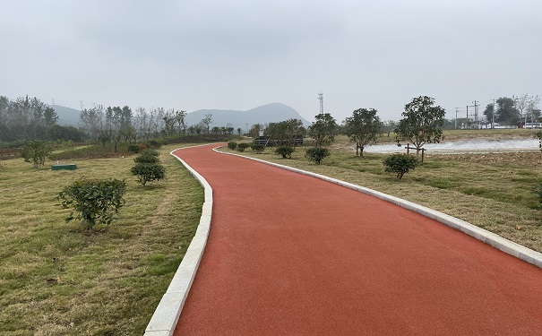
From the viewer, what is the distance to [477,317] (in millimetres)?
2938

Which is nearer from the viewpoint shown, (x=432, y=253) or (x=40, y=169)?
(x=432, y=253)

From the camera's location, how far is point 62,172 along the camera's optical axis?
15406 mm

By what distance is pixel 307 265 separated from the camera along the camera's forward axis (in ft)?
13.3

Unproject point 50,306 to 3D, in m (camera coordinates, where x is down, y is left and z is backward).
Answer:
(1.33, 2.11, -3.17)

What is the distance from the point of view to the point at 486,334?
2.70m

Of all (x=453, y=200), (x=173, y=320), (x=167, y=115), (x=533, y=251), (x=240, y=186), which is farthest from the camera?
(x=167, y=115)

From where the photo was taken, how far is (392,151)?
1062 inches

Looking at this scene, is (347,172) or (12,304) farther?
(347,172)

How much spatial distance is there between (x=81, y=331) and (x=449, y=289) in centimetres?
349

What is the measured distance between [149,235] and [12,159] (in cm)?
2617

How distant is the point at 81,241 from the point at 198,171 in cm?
897

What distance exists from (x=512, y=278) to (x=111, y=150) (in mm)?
30489

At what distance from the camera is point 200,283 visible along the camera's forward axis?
3.68 m

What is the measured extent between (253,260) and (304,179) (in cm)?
699

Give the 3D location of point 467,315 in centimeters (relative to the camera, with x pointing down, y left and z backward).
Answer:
(132, -175, -296)

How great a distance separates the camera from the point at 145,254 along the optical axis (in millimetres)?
4582

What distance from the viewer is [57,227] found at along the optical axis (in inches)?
232

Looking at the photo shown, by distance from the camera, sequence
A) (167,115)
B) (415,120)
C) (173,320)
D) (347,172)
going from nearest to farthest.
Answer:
(173,320) < (347,172) < (415,120) < (167,115)

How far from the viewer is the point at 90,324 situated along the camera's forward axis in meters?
2.85

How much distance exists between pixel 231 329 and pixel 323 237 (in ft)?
8.38

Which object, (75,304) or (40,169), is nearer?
(75,304)

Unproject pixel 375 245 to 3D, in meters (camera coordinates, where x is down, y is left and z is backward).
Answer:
(1.11, -1.49, -4.71)
